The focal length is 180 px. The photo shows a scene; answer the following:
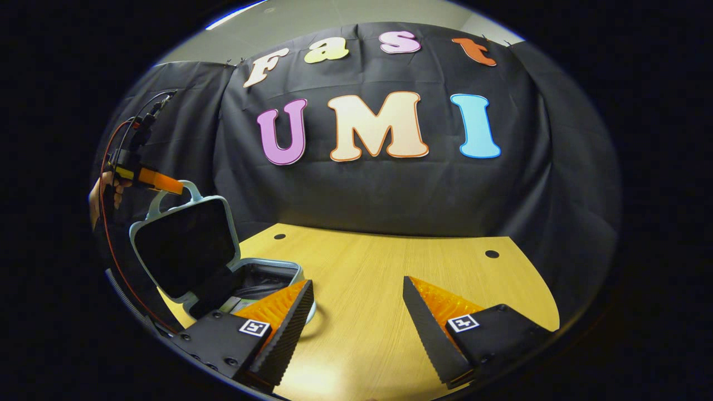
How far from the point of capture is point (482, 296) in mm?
315

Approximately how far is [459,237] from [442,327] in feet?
2.241

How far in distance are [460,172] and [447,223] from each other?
0.227 m

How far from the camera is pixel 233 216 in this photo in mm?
852

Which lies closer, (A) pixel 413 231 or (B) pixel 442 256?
(B) pixel 442 256

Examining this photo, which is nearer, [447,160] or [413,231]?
[447,160]

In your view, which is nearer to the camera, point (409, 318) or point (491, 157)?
point (409, 318)

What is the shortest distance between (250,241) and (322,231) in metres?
0.339

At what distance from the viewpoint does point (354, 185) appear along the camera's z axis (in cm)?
67.7

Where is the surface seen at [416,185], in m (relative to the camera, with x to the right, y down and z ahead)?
(0.217, -0.082, 0.620)

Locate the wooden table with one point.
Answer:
[390,267]

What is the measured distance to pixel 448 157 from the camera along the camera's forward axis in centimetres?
55.8

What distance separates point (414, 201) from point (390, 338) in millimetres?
521

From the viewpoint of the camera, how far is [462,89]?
460 millimetres

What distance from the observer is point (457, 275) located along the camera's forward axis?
42.1cm

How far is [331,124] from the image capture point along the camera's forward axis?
61.9 cm

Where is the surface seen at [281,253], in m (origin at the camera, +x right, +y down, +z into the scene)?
(-0.280, 0.200, 0.597)

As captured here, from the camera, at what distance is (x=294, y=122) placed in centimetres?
63.0
